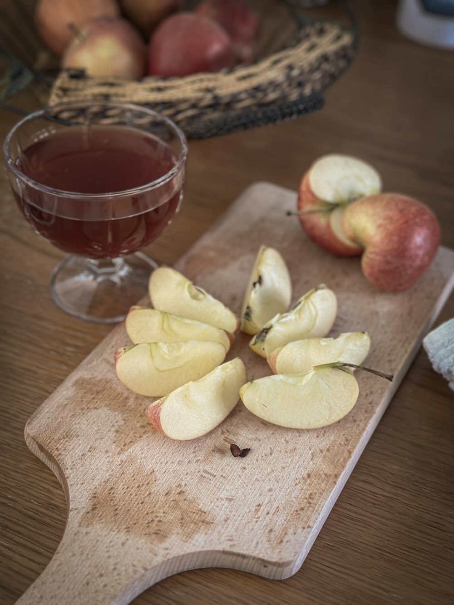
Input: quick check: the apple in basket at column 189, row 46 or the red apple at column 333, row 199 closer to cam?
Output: red apple
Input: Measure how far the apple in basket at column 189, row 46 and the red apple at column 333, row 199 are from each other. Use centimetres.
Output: 19.2
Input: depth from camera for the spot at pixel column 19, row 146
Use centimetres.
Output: 61.0
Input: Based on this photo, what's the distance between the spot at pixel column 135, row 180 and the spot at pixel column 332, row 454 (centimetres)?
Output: 20.4
